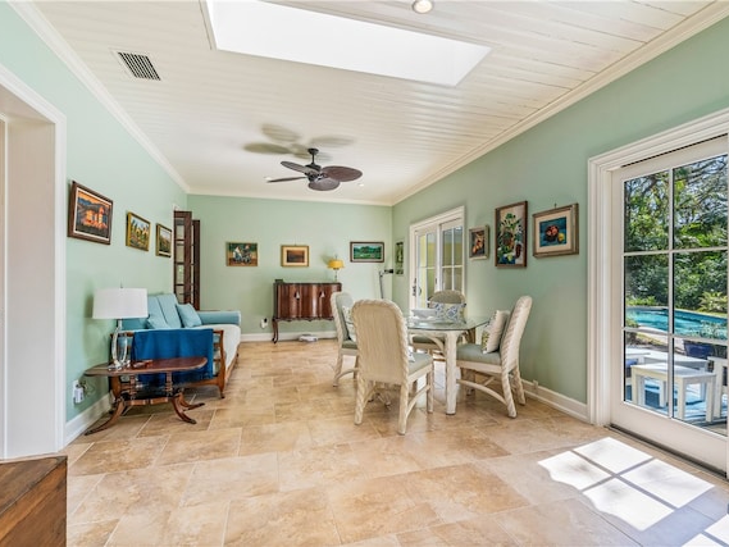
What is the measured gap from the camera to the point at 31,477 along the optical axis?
92 centimetres

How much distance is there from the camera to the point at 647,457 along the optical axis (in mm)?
2218

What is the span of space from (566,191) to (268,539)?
3.14m

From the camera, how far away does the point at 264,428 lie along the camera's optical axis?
9.04 feet

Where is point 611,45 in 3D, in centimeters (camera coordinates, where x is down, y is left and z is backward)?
(-147, -160, -231)

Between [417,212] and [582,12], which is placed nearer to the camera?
[582,12]

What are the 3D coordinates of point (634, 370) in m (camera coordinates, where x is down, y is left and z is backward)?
(0.70, -1.94, -2.56)

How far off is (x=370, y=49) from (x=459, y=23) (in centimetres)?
76

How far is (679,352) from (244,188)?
596 cm

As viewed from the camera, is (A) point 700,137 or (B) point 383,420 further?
(B) point 383,420

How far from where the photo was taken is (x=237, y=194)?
21.2 ft

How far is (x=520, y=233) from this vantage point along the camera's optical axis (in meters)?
3.54

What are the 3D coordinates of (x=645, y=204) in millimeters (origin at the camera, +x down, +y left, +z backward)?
(-482, -1956, -2492)

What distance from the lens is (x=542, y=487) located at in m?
1.93

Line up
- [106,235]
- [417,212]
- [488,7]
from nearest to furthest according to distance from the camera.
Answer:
[488,7] → [106,235] → [417,212]

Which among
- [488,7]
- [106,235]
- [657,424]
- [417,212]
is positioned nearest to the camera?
[488,7]

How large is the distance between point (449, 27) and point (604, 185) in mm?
1612

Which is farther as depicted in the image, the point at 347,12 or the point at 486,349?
the point at 486,349

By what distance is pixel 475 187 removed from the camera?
4347mm

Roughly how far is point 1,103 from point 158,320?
202 cm

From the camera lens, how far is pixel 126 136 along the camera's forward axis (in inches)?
139

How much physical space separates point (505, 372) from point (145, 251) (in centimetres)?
385

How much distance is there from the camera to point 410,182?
19.0 ft
